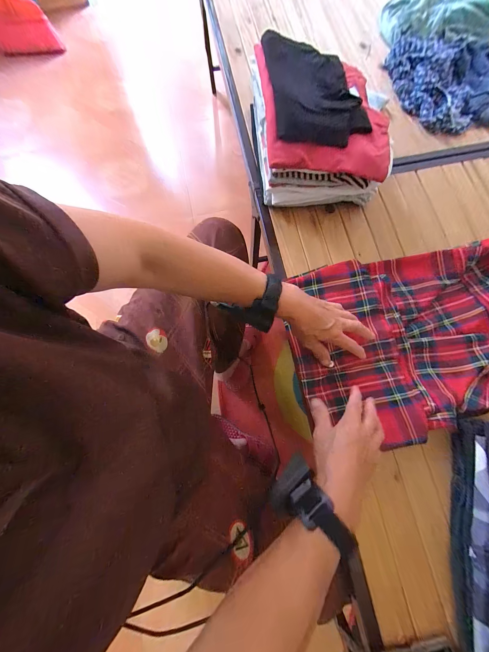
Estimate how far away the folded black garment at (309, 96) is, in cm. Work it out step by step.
Edges: (303, 42), (304, 144)
Physical size ≈ 18.3 cm
Size in the image = sqrt((304 - 303)^2 + (144 - 42)^2) = 102 px
Focal length ≈ 230 px
Depth = focal length * physical size / size in the image = 230 * 18.3 / 102 = 41.3 cm
